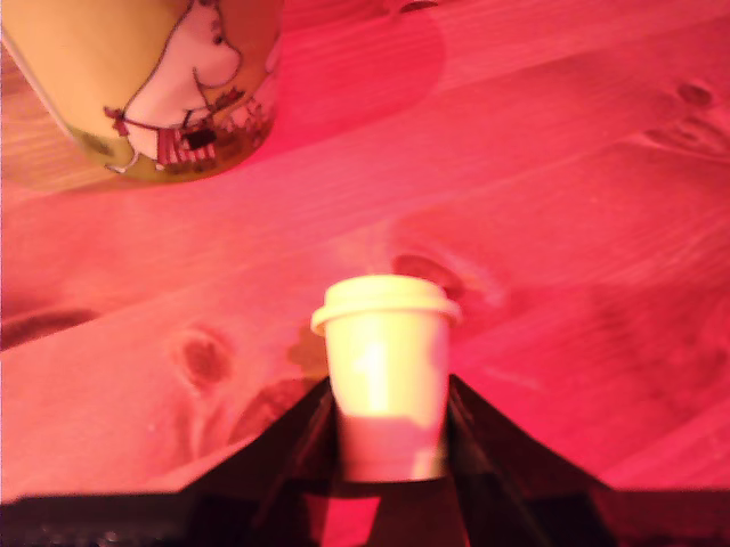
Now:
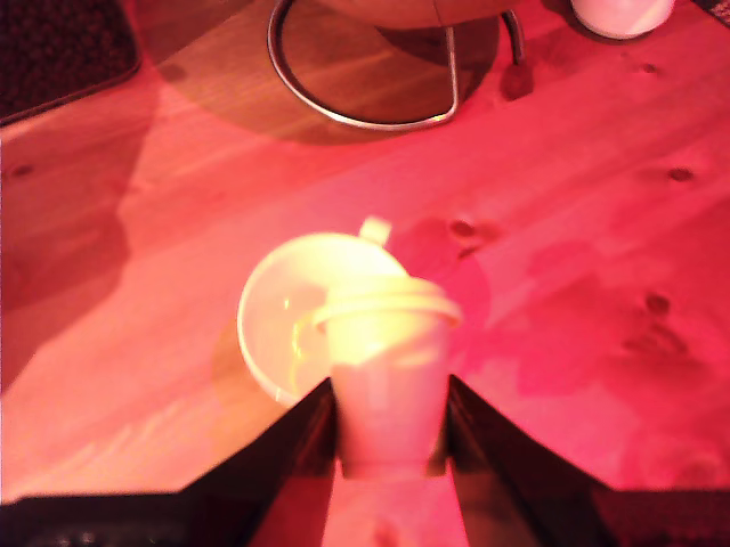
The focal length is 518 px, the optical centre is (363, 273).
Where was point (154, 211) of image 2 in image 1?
out of view
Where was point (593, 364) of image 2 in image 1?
[601, 152]
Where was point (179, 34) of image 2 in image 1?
out of view
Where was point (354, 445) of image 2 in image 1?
moved
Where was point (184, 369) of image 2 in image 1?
out of view
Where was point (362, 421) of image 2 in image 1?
moved
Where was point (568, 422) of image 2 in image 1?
[559, 220]
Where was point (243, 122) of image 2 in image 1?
out of view
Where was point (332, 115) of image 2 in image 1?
out of view
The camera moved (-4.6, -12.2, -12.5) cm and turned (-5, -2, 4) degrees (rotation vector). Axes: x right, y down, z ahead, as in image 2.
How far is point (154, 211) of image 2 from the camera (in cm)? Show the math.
In image 1: out of view, so can't triangulate
Depth: about 33.6 cm
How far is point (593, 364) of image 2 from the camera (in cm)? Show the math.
In image 1: (601, 152)
Lens distortion: small
Without the rotation = (601, 152) rotated by (5, 2, -4) degrees = (619, 83)
Shift in y = 83 - 364 = -281 px
Pixels from centre = 83 - 273 = -190 px
Depth = (focal length * move down - pixels from centre * move ahead) / shift = (518 * (-12.2) - (-190) * (-12.5)) / (-281) = (-6319.6 - 2375) / (-281) = -8694.6 / (-281) = 30.9 cm
